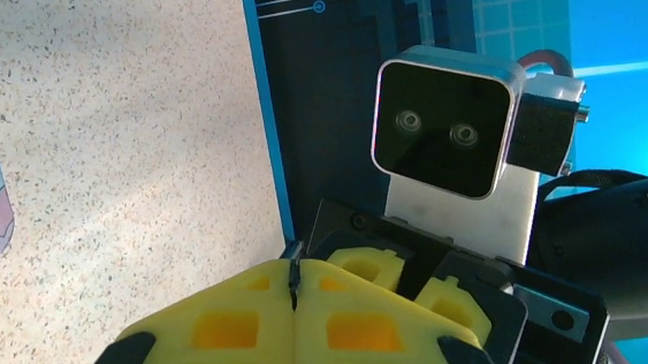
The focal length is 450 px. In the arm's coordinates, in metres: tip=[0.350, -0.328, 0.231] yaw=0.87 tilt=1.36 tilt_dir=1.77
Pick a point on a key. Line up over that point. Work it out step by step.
Key: pixel (292, 280)
Going straight down, the gripper lands: left of the picture
Offset right in the picture: about -0.013 m (as if seen from straight overhead; perspective puts the point's pixel right of the landing spot)
Offset up in the picture: about 0.000 m
Picture right, in the arm's axes = (cos(yaw), sin(yaw)) = (cos(0.87), sin(0.87)) = (0.645, 0.764)
Picture up, in the arm's axes = (-sin(yaw), cos(yaw)) = (-0.764, 0.645)
Move = offset right * picture right + offset up * picture up = -0.013 * (0.645, 0.764) + 0.000 * (-0.764, 0.645) = (-0.008, -0.010) m
New position = tip + move = (0.350, -0.328) + (-0.008, -0.010) = (0.342, -0.338) m
Length of the move = sqrt((-0.008)^2 + (-0.010)^2) = 0.013 m
Lined up before the move (within 0.02 m)? 0.013 < 0.02, so yes
